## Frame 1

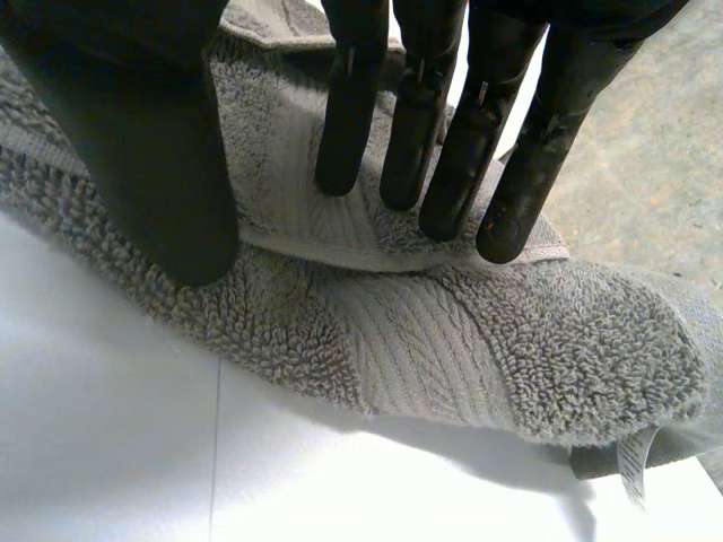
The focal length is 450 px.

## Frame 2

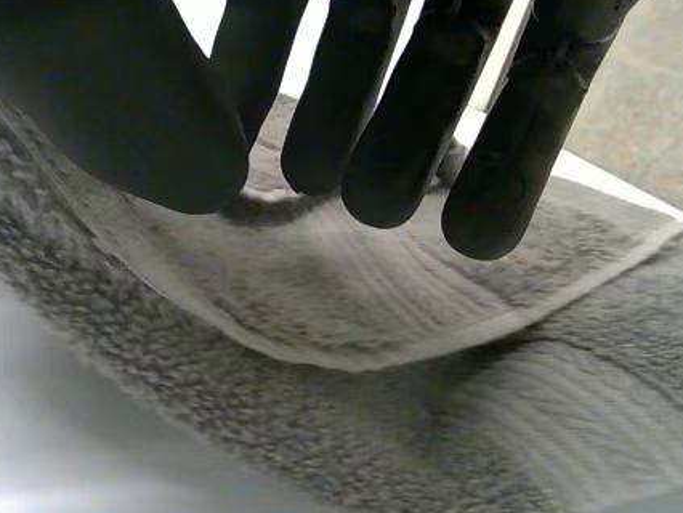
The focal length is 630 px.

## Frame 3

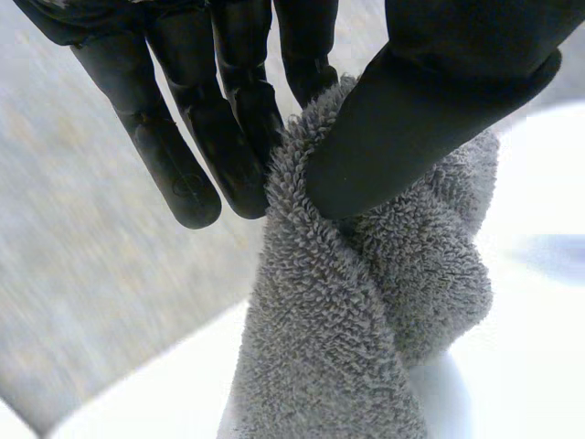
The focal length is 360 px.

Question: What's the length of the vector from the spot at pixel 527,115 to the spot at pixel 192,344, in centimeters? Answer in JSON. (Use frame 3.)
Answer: {"answer_cm": 87.8}

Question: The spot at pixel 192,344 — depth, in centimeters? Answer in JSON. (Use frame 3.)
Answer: {"answer_cm": 63.6}

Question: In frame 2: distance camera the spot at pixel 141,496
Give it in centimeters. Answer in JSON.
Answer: {"answer_cm": 13.2}

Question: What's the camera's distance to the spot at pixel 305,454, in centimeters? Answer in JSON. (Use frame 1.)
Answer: {"answer_cm": 10.5}

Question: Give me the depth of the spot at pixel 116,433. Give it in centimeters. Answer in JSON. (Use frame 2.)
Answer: {"answer_cm": 14.2}

